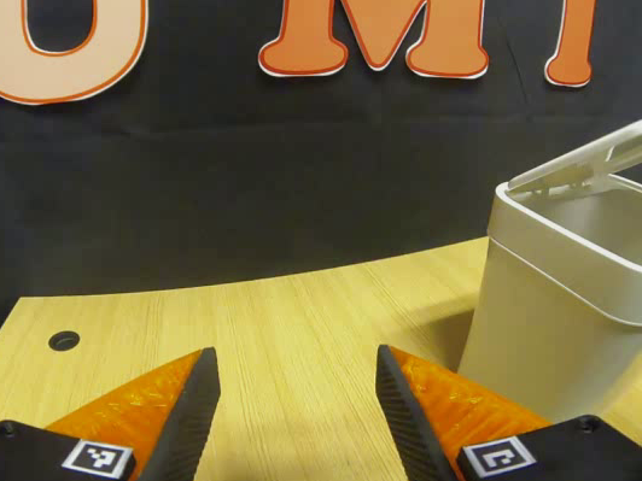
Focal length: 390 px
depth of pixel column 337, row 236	65.1 centimetres
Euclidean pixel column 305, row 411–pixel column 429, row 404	37.8 centimetres
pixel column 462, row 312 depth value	60.5 centimetres
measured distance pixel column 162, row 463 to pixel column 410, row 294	60.3 centimetres
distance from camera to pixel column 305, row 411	43.6 centimetres
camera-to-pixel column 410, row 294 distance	64.7 centimetres
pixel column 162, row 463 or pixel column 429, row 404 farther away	pixel column 429, row 404
